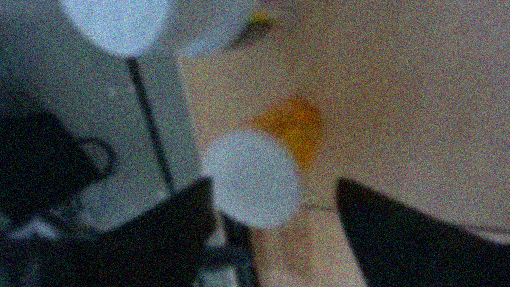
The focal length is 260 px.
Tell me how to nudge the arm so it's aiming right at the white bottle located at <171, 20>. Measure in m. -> left: 0.032 m / up: 0.063 m
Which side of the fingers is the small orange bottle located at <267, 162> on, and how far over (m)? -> left: 0.006 m
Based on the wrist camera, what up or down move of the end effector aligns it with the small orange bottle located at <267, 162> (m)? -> up: 0.016 m
